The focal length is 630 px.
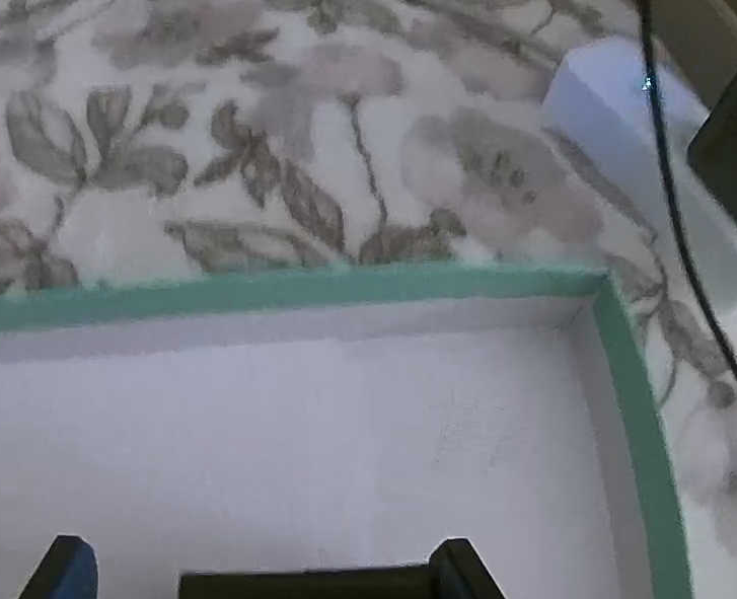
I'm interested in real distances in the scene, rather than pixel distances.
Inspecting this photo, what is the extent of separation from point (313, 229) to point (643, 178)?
0.413 ft

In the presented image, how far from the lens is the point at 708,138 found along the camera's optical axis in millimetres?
189

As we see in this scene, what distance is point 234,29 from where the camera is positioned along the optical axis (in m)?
0.255

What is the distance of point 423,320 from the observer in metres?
0.181

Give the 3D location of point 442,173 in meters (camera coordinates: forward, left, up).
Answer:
(0.221, -0.027, 0.045)

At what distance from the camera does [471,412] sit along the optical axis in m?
0.175

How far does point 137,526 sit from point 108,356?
0.051m

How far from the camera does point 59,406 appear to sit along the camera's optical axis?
0.528 ft

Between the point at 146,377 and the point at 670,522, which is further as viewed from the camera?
the point at 146,377

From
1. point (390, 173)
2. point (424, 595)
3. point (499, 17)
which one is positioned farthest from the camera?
point (499, 17)

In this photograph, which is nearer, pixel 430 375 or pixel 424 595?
pixel 424 595

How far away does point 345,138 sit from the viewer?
0.224m

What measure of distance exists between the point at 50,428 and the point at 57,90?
0.460 ft

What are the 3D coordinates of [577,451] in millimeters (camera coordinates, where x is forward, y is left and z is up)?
(172, -62, -42)

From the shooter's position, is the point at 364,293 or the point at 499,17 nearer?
the point at 364,293

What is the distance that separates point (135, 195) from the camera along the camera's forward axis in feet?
0.672

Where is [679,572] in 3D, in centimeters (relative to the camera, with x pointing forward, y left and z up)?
(13.3, -8.2, -6.4)

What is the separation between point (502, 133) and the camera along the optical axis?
9.29 inches

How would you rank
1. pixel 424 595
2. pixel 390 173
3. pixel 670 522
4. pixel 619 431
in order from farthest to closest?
pixel 390 173 > pixel 619 431 > pixel 670 522 > pixel 424 595

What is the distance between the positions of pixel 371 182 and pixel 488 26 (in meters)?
0.122

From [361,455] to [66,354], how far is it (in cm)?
9.0

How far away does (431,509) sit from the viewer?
0.524 feet

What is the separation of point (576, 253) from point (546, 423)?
0.219 feet
